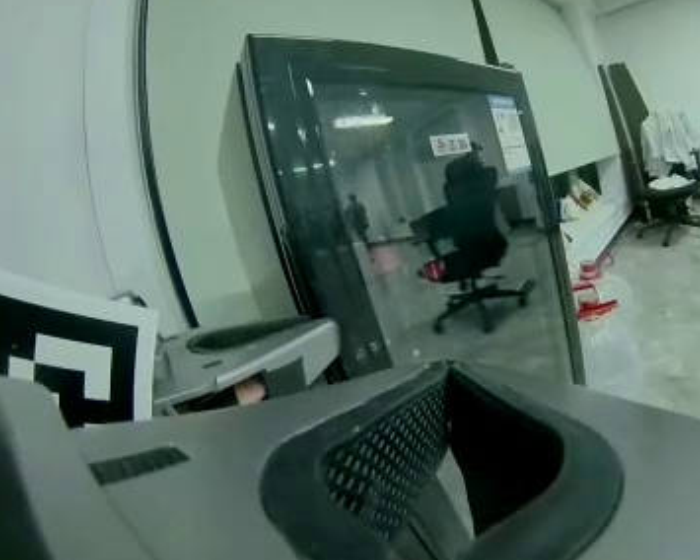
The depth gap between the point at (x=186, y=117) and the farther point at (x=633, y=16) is 2.7 feet.
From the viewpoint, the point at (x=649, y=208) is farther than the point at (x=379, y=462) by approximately 6.2 feet.
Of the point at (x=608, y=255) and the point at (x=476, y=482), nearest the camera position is the point at (x=476, y=482).
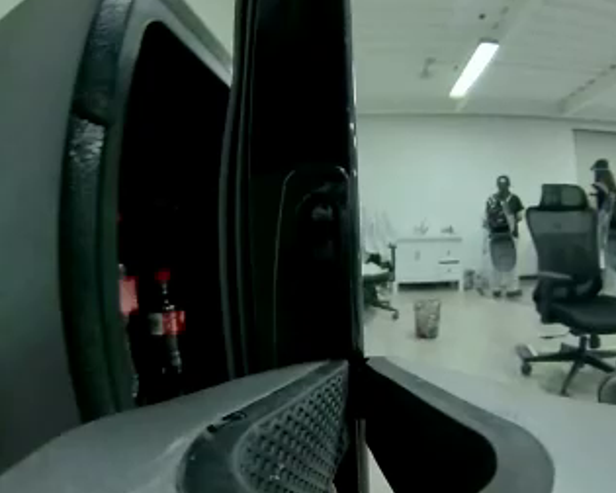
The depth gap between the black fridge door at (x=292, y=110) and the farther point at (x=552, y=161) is 11.6 feet.
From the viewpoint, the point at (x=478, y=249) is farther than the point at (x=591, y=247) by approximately 8.1 feet.
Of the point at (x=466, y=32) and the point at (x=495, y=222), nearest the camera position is the point at (x=466, y=32).
